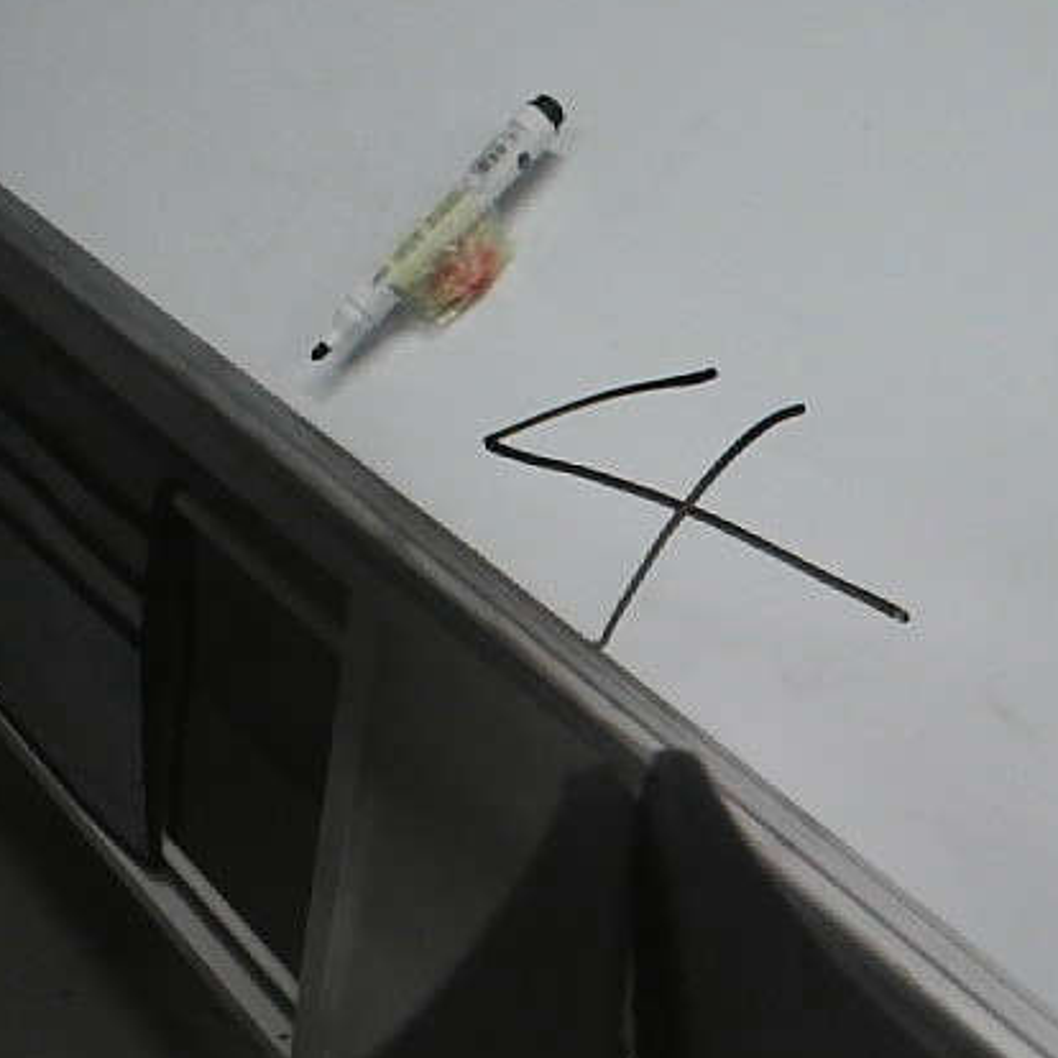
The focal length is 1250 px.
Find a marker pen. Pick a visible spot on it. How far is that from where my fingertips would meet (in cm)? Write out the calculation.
Where the fingertips would meet: at (656, 852), depth ≈ 11.7 cm
Marker pen: at (540, 118), depth ≈ 47.9 cm
Forward = object depth - fingertip depth = 47.9 - 11.7 = 36.2 cm
Right of the fingertips ≈ -4.2 cm
Down from the fingertips ≈ -18.2 cm
Distance = √(forward² + right² + down²) = √(36.2² + (-4.2)² + (-18.2)²) = 40.7 cm
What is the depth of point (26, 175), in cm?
58.3
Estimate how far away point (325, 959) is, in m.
0.661
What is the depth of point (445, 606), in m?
0.427
